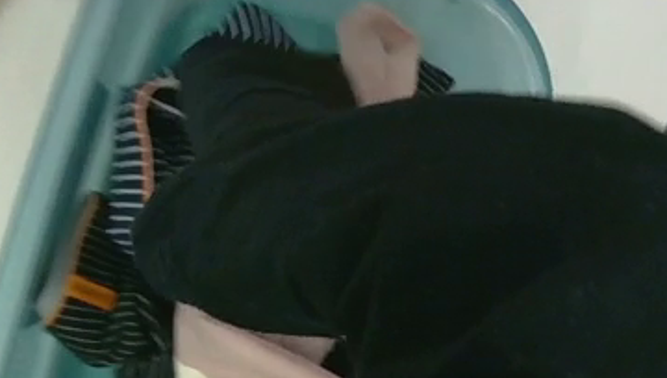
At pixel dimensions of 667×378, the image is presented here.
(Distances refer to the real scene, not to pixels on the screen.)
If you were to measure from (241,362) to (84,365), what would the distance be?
0.102m

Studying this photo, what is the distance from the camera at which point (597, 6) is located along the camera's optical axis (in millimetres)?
560

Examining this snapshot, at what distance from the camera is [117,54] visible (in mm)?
406

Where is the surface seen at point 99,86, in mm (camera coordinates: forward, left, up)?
(393, 107, 47)

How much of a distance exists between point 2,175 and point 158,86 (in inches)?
4.46

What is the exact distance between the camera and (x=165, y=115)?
1.331ft

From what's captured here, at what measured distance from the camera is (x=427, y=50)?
490mm

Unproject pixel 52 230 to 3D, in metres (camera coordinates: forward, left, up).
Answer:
(0.384, 0.127, -0.020)

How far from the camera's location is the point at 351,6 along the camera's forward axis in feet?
1.561

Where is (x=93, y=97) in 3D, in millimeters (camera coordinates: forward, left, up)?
(391, 109, 41)

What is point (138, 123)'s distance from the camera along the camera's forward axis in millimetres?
393

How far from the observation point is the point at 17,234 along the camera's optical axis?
374 mm

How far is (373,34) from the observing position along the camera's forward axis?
0.474m

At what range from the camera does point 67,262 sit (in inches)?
15.46

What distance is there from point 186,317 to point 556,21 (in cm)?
32.5
